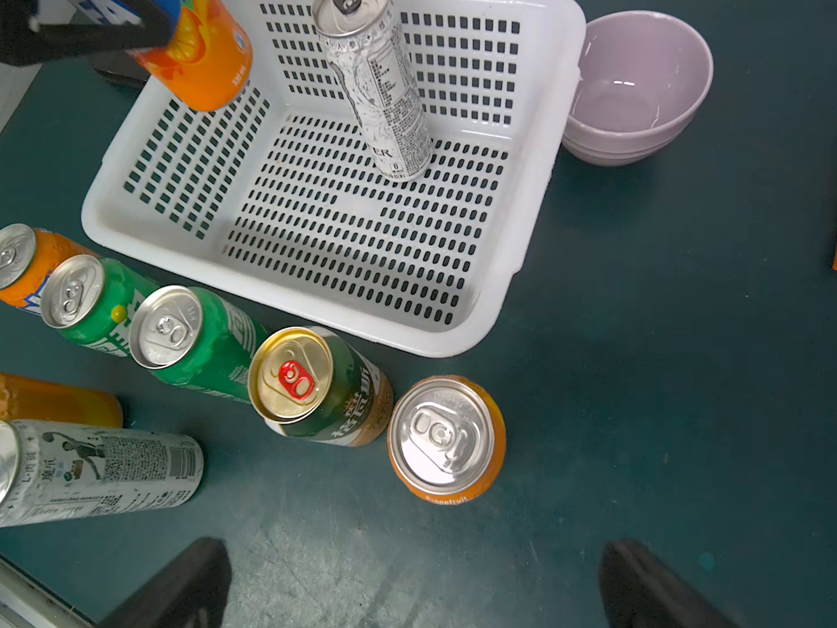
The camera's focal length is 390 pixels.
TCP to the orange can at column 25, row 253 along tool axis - 241 mm
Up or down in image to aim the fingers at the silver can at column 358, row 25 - up
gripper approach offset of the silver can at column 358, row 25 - 248 mm
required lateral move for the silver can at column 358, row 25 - left
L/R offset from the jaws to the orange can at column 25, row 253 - left: 305 mm
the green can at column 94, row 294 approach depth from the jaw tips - 205 mm
